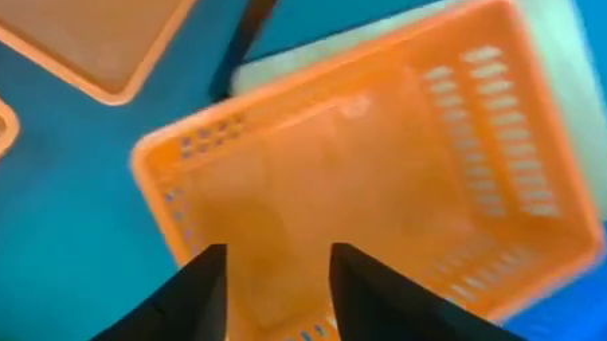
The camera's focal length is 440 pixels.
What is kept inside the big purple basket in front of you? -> The big basket is orange, not purple.
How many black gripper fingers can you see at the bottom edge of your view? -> Two
Horizontal alignment with the basket at (386, 168) requires moving which way, left or right? -> Right.
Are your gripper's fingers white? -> No, they're black.
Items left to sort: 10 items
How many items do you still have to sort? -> I still have 10 items to sort.
Give the along-axis distance from the fingertip plane to the basket at (386, 168). A rough figure will do. -> Roughly 139mm.
